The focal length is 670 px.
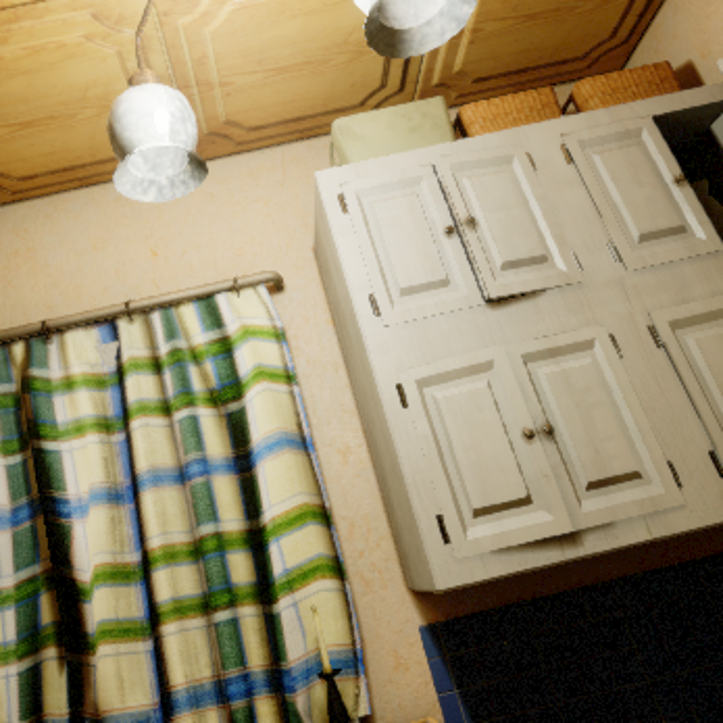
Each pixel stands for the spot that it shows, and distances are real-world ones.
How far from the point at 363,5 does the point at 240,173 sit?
4.25 feet

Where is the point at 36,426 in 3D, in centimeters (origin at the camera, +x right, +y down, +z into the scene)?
(-98, 19, 192)

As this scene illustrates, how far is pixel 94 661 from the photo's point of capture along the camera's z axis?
175 centimetres

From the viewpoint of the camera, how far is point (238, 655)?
6.06 feet

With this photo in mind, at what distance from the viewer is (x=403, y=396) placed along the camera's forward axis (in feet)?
5.49

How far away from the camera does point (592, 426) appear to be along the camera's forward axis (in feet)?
5.50

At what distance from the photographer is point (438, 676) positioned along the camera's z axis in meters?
1.95

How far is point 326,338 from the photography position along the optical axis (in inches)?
87.0

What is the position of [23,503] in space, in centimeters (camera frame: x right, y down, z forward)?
(-103, 43, 196)

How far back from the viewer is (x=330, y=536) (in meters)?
1.97

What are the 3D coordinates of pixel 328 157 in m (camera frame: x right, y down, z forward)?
(-0.13, -0.77, 2.42)

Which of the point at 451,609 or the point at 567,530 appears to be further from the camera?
the point at 451,609

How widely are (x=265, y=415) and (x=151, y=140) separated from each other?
93cm

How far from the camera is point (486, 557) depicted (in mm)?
1588

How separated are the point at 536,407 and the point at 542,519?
0.25 m

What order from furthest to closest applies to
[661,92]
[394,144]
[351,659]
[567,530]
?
[661,92] → [394,144] → [351,659] → [567,530]

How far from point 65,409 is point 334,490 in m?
0.86

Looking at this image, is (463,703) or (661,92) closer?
(463,703)

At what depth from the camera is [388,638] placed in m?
1.97

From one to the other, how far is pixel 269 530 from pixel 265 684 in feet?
1.26

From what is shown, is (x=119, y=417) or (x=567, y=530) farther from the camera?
(x=119, y=417)

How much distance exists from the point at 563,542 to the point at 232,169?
1.63 m

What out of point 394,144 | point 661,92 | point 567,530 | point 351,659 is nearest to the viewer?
point 567,530
